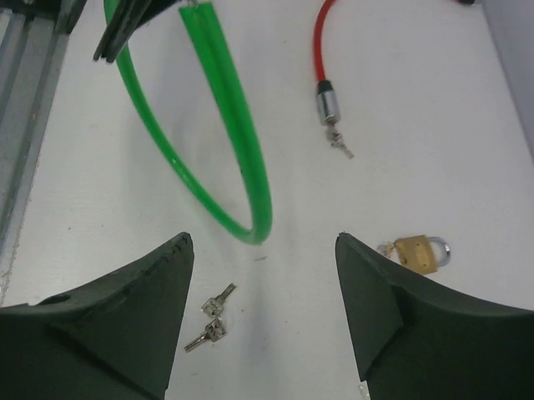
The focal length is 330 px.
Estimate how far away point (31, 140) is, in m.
0.33
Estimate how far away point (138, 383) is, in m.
0.09
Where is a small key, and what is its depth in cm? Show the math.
Location: (214, 332)
Edges: (185, 350), (223, 325)
Size in pixels = √((223 − 185)² + (350 − 325)²) = 45 px
True size ≈ 4.2 cm
Distance = focal length × true size ÷ size in pixels = 330 × 4.2 ÷ 45 = 30.8 cm
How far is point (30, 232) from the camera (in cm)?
30.4
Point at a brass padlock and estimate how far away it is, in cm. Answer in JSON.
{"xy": [415, 253], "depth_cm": 39.2}
